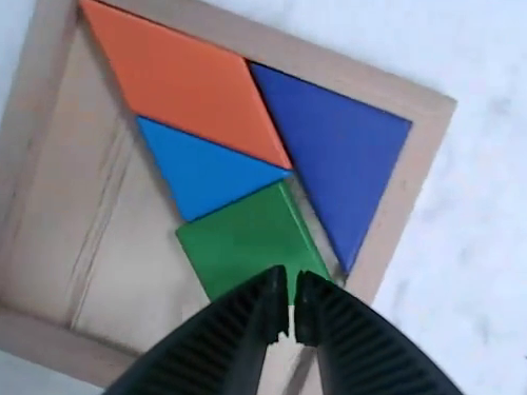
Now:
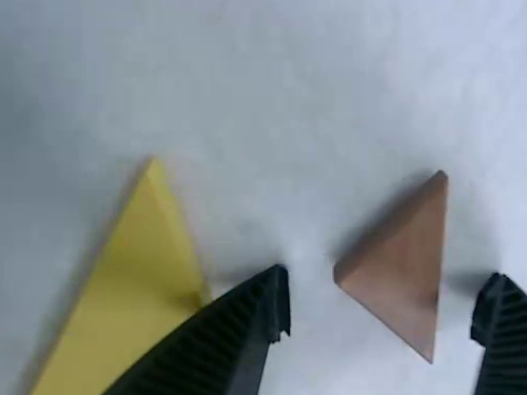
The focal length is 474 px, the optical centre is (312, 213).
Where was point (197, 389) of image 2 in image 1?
on the gripper
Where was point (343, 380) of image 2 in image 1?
out of view
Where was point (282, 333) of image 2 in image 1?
on the gripper
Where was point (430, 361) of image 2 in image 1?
out of view
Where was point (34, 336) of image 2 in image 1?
out of view
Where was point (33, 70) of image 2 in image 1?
out of view
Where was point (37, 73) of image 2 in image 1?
out of view
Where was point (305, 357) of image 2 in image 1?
out of view
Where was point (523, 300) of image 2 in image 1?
on the gripper
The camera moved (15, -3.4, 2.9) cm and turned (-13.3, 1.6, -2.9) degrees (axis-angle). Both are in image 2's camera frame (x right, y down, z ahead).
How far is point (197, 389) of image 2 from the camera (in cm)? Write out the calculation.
Same point in image 1: it moves with the camera, so can't triangulate
Estimated depth ≈ 8.6 cm
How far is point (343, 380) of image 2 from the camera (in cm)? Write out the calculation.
Same point in image 1: out of view, so can't triangulate
Estimated depth ≈ 12.3 cm
